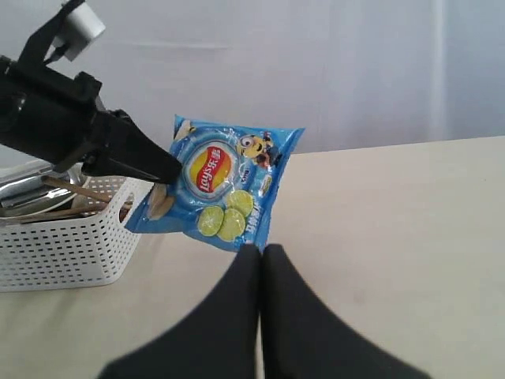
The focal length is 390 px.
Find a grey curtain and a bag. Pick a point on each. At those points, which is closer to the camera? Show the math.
Grey curtain: at (316, 71), depth ≈ 76.6 cm
Bag: at (225, 185), depth ≈ 29.2 cm
Compare the depths: 29.2 < 76.6
Answer: bag
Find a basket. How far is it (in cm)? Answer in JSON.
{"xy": [64, 238], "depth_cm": 39.4}
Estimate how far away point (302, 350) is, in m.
0.062
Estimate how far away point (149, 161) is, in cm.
29.2
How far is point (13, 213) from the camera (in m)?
0.429
